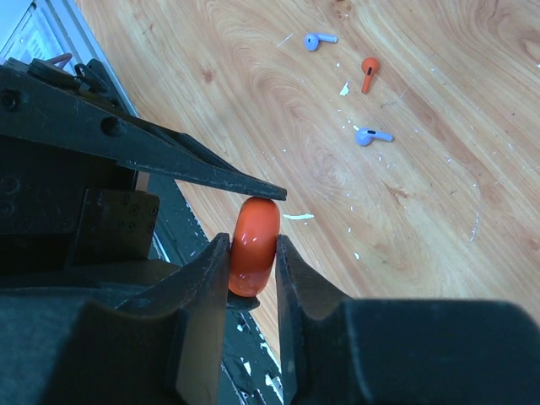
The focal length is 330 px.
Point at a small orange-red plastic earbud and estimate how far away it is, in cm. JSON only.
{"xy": [369, 65], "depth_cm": 31.4}
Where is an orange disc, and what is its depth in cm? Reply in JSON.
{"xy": [257, 224], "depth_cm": 14.2}
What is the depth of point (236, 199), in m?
0.381
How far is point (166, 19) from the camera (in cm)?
44.0
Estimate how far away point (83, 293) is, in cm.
13.2
